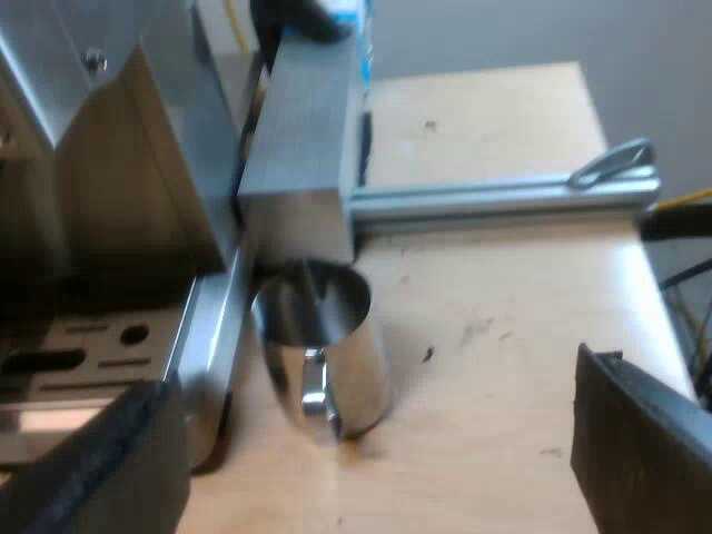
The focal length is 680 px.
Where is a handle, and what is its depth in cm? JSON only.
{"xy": [319, 411], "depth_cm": 35.7}
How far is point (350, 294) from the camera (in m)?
0.418
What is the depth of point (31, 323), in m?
0.464
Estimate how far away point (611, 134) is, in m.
1.339
